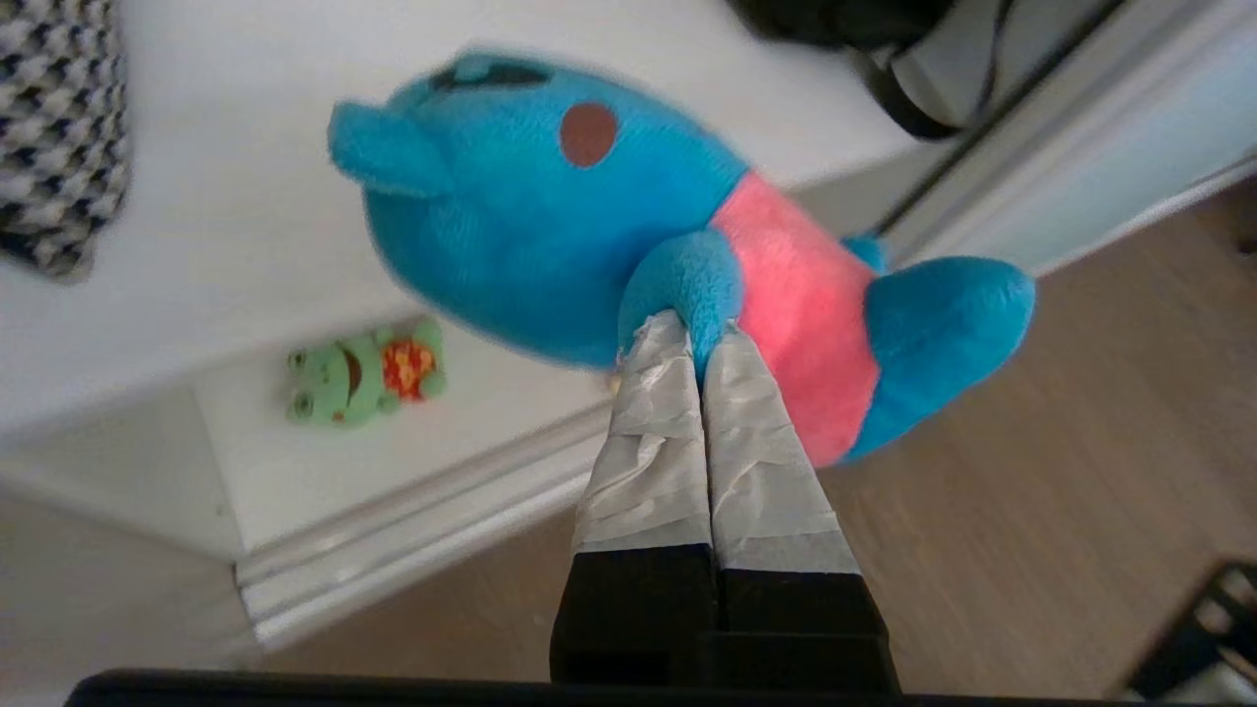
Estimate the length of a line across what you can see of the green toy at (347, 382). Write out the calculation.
Real size ≈ 17.8 cm
Endpoints: (294, 396), (443, 357)
Size in pixels = √((443 − 294)² + (396 − 357)²) = 154 px
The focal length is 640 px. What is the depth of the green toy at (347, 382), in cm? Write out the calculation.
Depth = focal length × real size / size in pixels = 640 × 17.8 / 154 = 74.0 cm
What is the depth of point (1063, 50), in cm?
49.2
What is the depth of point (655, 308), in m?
0.135
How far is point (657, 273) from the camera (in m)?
0.138
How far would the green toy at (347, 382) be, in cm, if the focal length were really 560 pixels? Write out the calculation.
Depth = focal length × real size / size in pixels = 560 × 17.8 / 154 = 64.7 cm
